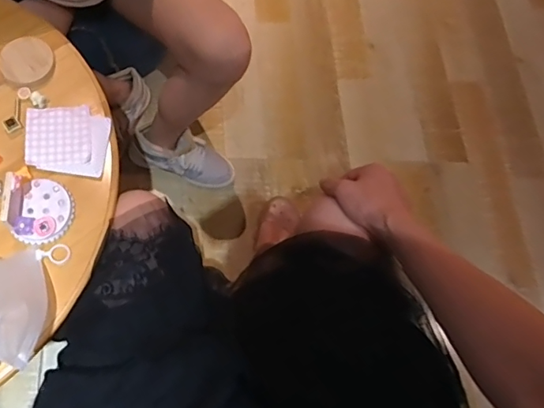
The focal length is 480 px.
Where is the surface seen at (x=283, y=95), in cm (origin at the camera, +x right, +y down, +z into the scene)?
(1.9, -26.9, 119.6)

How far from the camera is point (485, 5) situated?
1360 millimetres

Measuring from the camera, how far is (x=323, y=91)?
122.6cm

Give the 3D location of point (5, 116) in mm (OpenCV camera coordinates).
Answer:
(-331, -108, 536)

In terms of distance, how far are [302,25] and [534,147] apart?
609mm

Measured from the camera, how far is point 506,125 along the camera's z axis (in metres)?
1.281

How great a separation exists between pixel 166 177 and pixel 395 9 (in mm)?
750

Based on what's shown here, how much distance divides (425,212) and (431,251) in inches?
28.29

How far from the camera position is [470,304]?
0.477 metres

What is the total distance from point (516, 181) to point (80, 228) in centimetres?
105.0

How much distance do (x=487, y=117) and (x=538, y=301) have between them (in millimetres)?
423

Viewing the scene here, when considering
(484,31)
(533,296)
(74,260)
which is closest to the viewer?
(74,260)

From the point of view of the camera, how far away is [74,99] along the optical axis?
0.568 meters

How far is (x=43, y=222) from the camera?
1.643 ft

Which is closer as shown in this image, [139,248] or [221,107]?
[139,248]

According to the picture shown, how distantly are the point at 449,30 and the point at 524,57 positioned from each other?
0.184m

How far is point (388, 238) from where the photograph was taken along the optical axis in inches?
22.54

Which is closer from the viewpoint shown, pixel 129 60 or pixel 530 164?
pixel 129 60

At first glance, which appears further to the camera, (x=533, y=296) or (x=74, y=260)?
(x=533, y=296)

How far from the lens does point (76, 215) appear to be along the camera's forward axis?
1.728 feet

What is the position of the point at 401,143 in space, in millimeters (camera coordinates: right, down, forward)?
(295, -153, 1244)

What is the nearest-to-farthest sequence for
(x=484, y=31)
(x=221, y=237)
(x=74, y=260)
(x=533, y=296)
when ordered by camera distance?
(x=74, y=260) < (x=221, y=237) < (x=533, y=296) < (x=484, y=31)

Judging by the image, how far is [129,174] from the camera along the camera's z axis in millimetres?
1061
